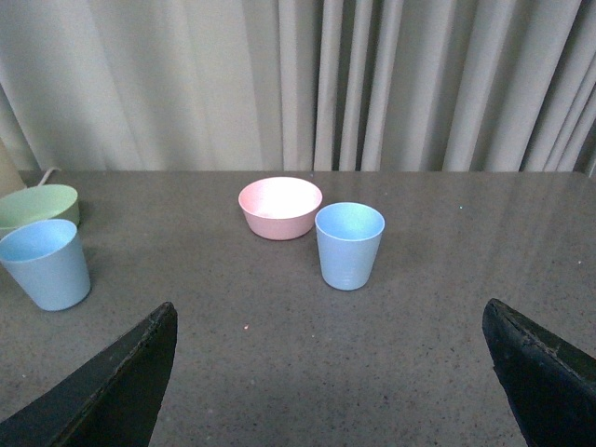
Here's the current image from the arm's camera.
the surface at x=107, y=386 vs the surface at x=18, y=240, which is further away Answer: The surface at x=18, y=240.
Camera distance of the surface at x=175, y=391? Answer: 0.329 m.
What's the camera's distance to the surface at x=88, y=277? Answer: 0.429 m.
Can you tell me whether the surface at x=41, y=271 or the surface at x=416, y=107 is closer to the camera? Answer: The surface at x=41, y=271.
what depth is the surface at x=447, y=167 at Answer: 0.730 m.
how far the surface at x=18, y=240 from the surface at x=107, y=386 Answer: 0.435 m.
